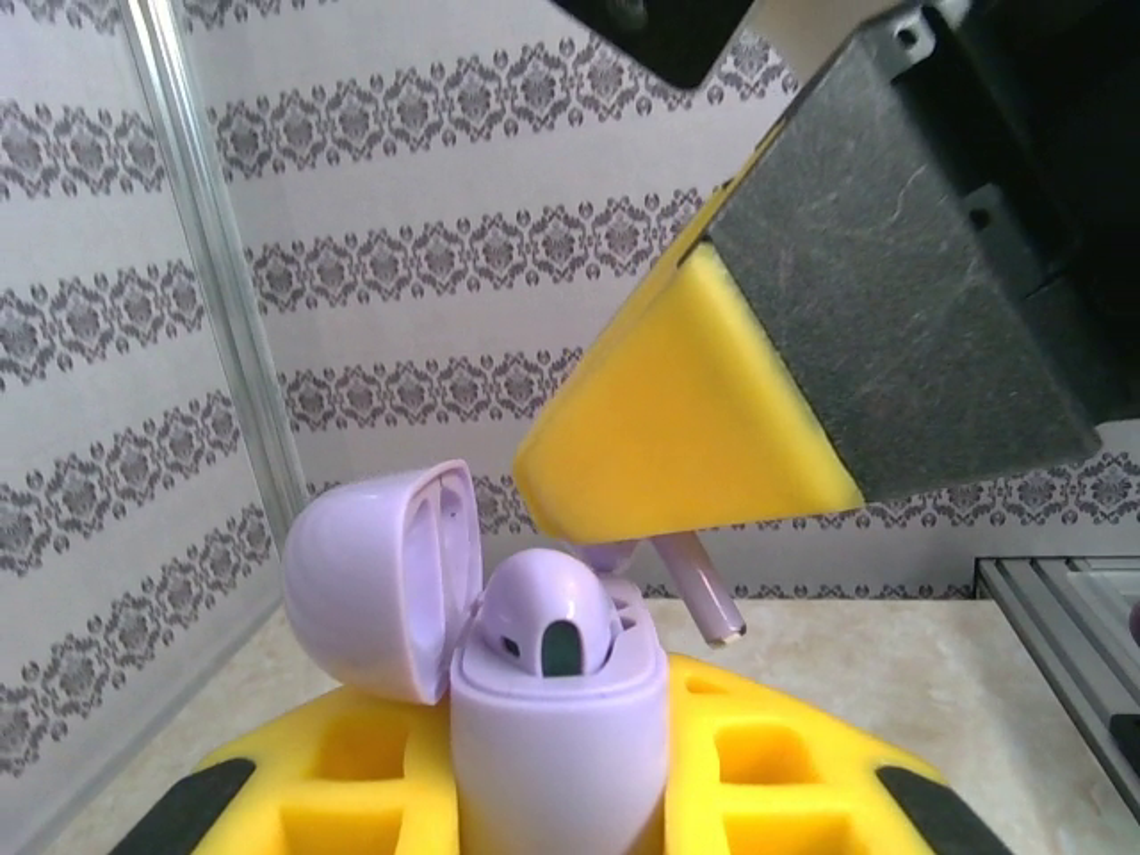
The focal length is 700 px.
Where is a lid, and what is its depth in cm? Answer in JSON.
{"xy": [382, 560], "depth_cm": 6.0}
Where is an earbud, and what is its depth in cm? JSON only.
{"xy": [547, 615], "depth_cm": 6.0}
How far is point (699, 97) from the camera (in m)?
0.58
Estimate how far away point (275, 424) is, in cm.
77.3
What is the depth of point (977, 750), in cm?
46.3
